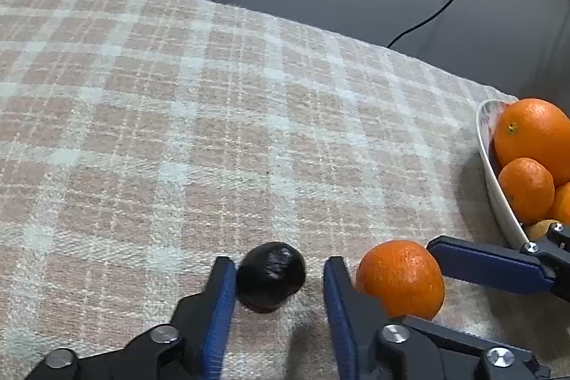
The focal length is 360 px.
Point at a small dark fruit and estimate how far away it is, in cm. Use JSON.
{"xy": [271, 277], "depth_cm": 11.1}
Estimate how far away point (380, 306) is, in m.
0.092
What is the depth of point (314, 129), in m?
0.189
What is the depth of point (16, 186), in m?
0.111
